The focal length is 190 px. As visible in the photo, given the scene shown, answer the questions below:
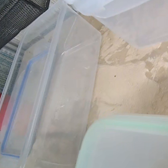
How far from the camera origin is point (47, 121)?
26.7 centimetres

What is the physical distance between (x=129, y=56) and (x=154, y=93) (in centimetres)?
7.8

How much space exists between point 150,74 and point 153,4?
0.086 m

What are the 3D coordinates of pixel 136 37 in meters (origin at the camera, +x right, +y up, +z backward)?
(0.067, 0.056, -0.234)

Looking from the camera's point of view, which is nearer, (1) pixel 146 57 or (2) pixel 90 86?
(1) pixel 146 57

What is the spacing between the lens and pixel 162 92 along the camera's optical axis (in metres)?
0.208

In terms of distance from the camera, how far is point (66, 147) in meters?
0.280

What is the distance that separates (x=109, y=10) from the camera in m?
0.185

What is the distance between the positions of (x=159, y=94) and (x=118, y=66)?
0.094m

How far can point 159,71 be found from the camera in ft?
0.723

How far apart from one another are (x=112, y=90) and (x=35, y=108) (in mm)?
103

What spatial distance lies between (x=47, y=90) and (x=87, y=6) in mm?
124

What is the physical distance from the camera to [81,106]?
11.92 inches

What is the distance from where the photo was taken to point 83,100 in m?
0.307

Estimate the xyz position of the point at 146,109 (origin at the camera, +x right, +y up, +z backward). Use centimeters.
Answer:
(7.6, -2.9, -22.2)

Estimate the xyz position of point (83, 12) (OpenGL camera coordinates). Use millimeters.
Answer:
(2, 67, -201)

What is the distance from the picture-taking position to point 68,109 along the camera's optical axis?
29.0cm

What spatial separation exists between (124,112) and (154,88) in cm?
5.2

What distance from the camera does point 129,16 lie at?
0.199 m
